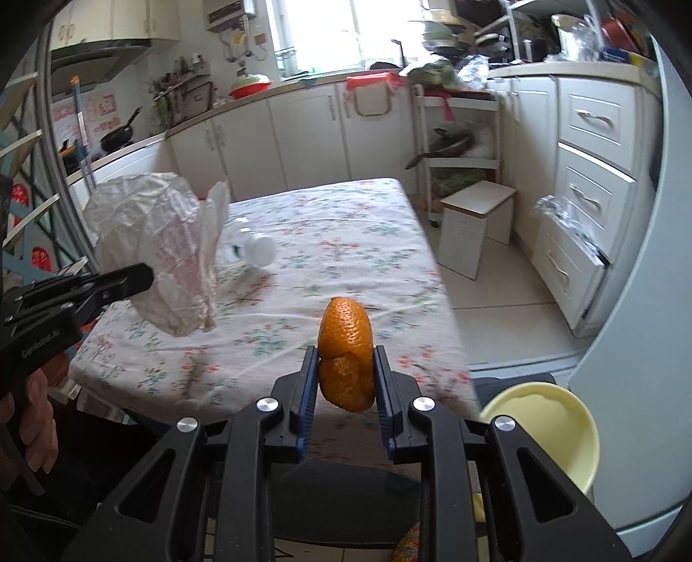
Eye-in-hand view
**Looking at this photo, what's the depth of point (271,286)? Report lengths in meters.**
0.288 meters

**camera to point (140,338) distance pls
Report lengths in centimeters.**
24.6 centimeters

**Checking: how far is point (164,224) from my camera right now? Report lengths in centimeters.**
14.7 centimeters

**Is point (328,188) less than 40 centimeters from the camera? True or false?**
false

